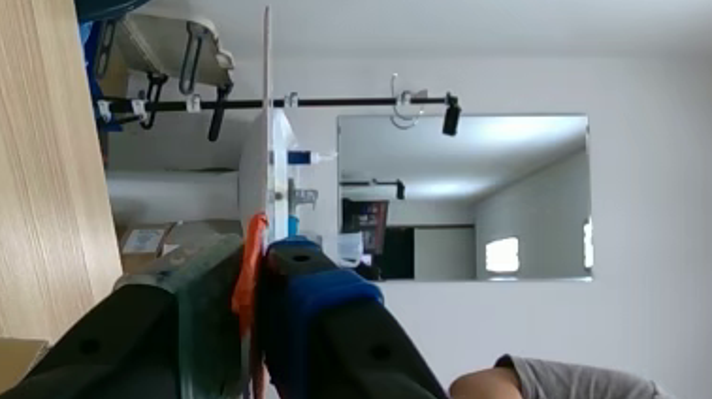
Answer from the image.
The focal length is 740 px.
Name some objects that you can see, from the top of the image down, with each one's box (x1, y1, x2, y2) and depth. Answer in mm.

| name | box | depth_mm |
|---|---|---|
| wall mirror | [337, 115, 593, 282] | 2826 |
| cardboard box | [119, 222, 173, 275] | 2149 |

